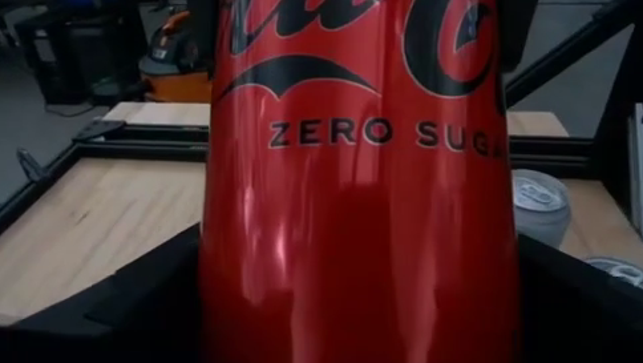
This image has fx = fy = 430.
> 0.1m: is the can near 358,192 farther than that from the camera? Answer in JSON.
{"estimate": false}
